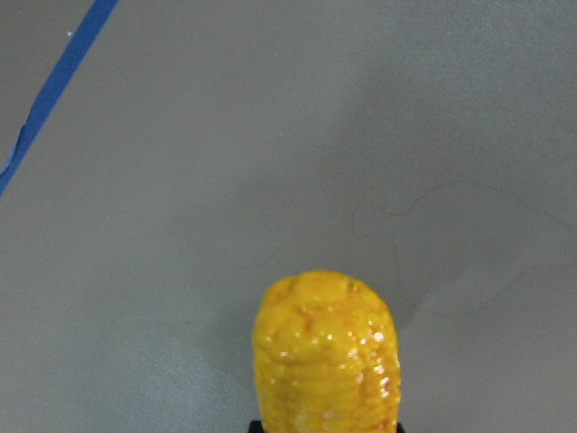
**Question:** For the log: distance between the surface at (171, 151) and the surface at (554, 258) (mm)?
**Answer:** Roughly 189 millimetres.

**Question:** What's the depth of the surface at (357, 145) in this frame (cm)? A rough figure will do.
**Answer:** It's roughly 19 centimetres from the lens.

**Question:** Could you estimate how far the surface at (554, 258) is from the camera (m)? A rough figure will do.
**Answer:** About 0.19 metres from the camera.

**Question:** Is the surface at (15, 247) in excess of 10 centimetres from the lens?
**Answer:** yes

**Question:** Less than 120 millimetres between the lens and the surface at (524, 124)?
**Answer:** no

